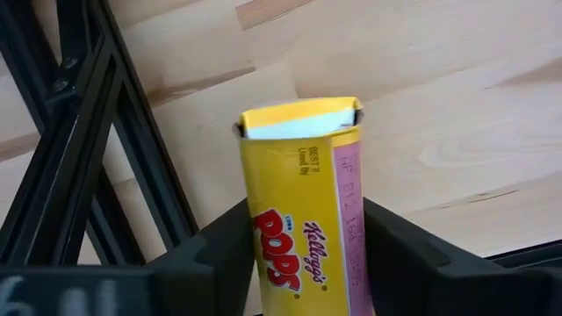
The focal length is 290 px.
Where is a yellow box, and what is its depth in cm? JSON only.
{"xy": [299, 140], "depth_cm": 7.7}
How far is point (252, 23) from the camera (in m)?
0.196
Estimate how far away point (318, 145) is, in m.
0.077
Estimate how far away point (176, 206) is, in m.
0.211
